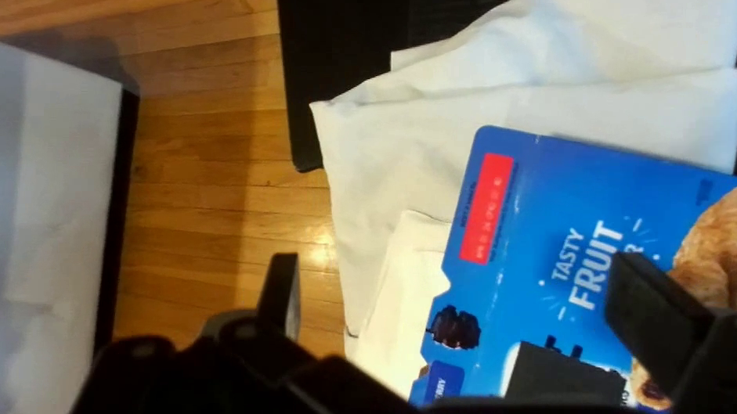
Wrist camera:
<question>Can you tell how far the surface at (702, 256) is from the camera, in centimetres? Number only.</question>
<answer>25.3</answer>
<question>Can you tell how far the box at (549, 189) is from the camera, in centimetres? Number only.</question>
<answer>27.1</answer>
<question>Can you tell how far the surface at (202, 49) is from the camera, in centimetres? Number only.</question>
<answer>157.5</answer>
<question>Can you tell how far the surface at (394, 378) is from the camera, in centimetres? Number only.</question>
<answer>34.2</answer>
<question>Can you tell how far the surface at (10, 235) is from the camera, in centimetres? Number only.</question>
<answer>135.9</answer>
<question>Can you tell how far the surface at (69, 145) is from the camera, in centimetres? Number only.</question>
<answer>149.4</answer>
